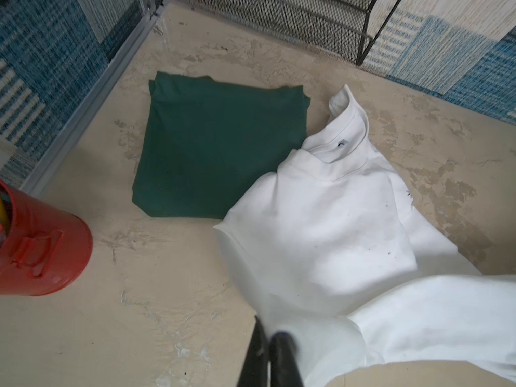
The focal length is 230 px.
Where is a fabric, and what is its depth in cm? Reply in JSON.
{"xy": [223, 131], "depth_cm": 34.1}
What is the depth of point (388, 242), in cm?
31.5
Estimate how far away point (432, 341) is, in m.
0.273
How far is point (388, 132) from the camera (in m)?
0.424
